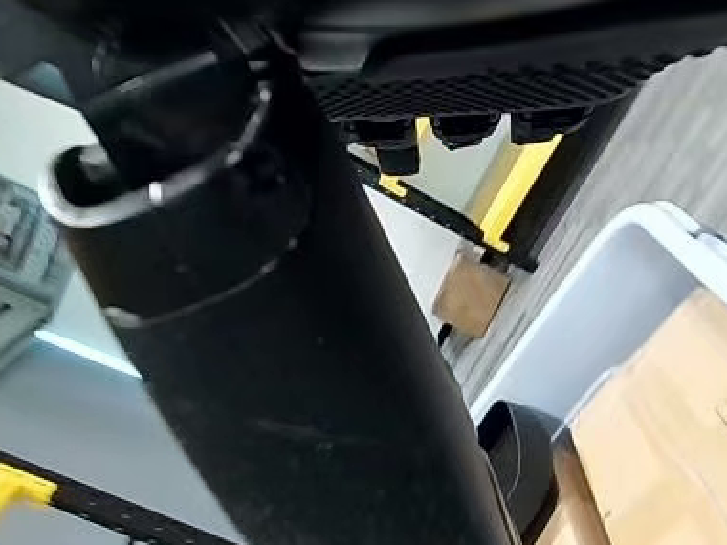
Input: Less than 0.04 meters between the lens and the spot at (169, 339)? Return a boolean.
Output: false
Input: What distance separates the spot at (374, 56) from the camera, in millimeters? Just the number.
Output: 62
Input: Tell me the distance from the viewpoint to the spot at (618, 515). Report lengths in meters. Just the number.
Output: 0.453
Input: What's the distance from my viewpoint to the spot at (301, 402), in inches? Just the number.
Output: 2.7
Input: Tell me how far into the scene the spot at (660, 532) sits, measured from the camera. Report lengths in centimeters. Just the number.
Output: 40.8
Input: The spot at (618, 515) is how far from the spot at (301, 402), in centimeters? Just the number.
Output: 47.5
